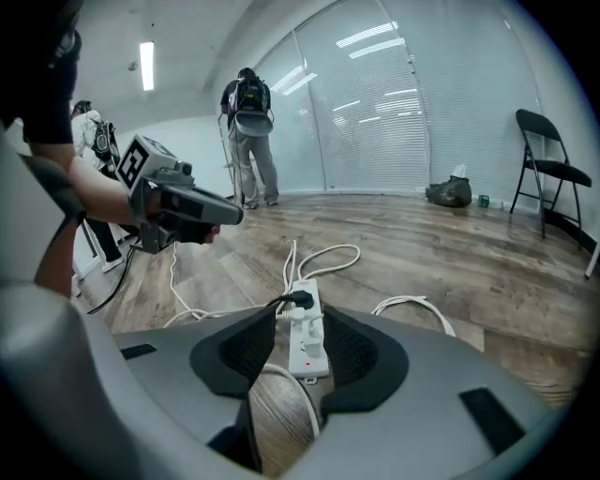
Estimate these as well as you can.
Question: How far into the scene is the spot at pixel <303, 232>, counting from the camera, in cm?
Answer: 68.9 cm

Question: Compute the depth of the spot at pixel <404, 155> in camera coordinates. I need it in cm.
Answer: 96.1 cm

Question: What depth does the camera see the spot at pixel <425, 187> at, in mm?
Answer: 947 mm

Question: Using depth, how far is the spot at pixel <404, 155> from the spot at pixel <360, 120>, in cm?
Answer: 53.8 cm

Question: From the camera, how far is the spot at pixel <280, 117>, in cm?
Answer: 168.4 cm

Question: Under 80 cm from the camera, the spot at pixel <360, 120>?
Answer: no

